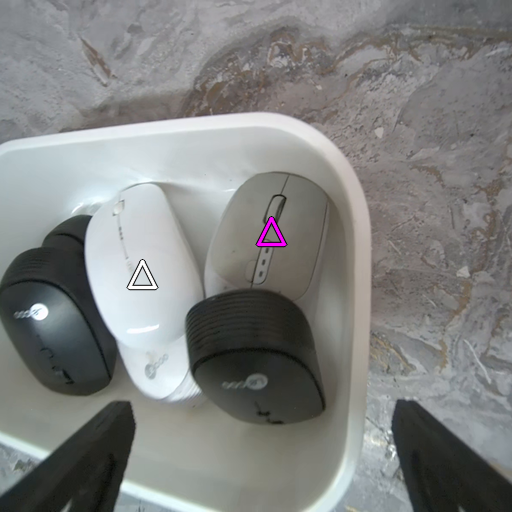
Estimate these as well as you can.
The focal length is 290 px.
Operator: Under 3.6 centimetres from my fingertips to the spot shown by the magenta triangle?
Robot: No
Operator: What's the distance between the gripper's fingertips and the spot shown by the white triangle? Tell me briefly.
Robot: The fingertips are 9.9 centimetres from the spot shown by the white triangle.
